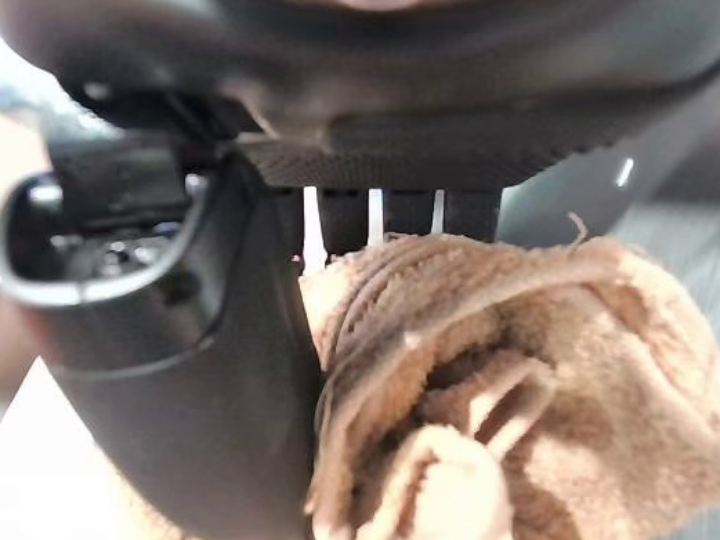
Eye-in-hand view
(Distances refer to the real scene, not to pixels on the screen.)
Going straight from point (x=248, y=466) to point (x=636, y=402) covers 6.8 cm.
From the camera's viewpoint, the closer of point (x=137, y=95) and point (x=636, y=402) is point (x=137, y=95).
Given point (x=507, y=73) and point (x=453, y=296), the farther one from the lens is point (x=453, y=296).
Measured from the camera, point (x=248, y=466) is 6.4 cm away.
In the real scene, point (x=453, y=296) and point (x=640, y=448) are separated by 4.7 cm, point to point.
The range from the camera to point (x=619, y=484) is 7.6 cm.
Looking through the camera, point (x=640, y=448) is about 7.5 cm away.
